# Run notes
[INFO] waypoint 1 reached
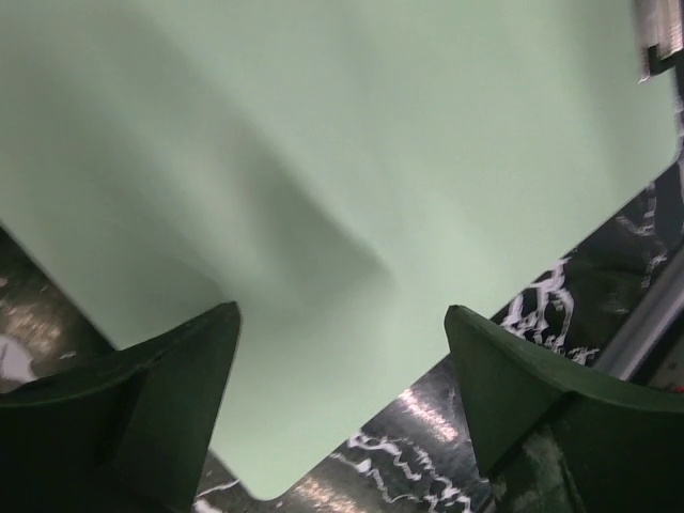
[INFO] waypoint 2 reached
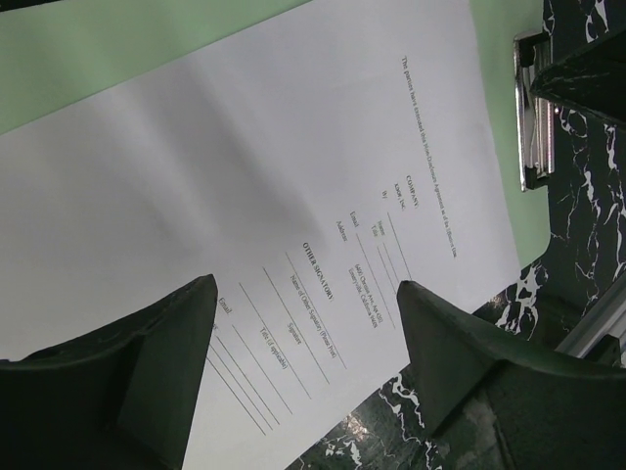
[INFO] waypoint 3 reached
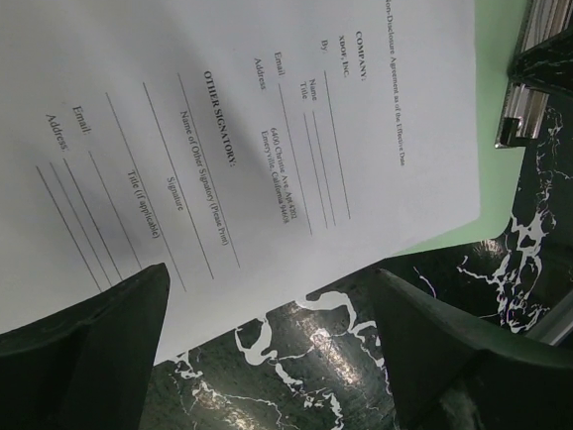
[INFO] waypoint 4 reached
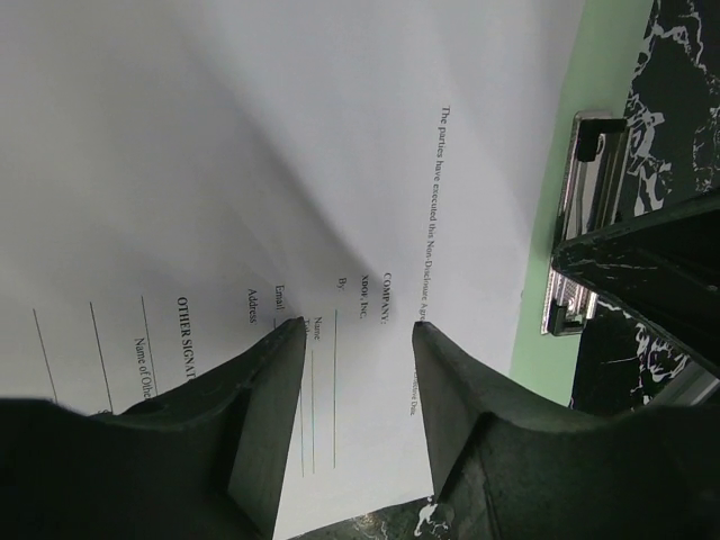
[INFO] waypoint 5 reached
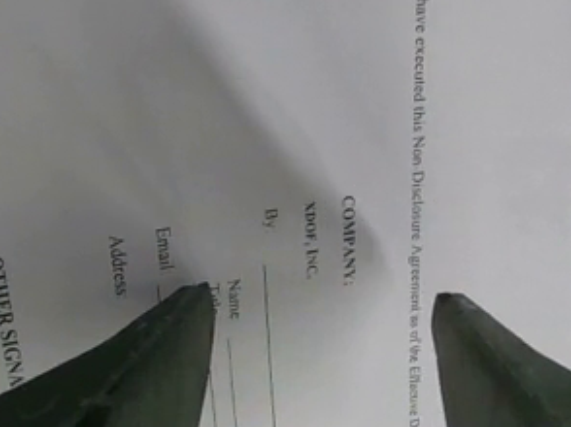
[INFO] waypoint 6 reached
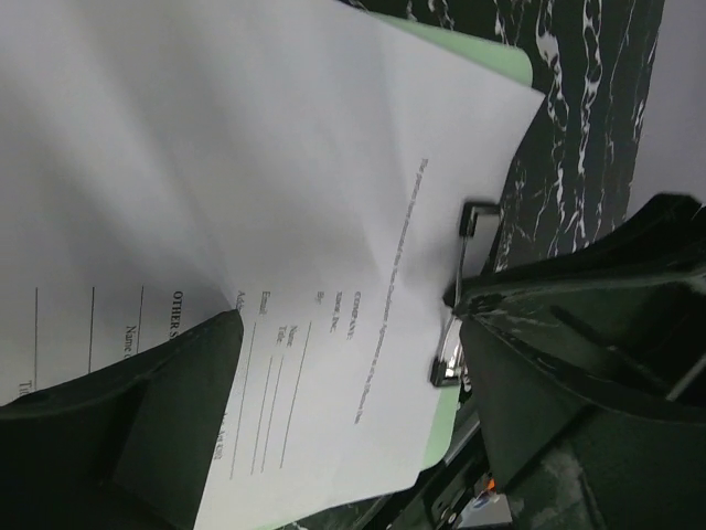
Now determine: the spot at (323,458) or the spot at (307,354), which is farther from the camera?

The spot at (323,458)

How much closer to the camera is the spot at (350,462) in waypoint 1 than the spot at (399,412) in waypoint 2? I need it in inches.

2.5 inches

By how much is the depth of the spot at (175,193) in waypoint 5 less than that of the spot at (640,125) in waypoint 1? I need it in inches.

3.6 inches

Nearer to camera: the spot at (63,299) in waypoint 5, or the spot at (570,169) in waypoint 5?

The spot at (63,299) in waypoint 5

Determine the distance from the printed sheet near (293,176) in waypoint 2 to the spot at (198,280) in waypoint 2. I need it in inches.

About 2.7 inches

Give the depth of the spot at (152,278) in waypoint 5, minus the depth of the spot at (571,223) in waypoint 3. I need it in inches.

-5.7 inches

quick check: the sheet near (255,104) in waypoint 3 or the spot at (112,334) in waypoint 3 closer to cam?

The spot at (112,334) in waypoint 3

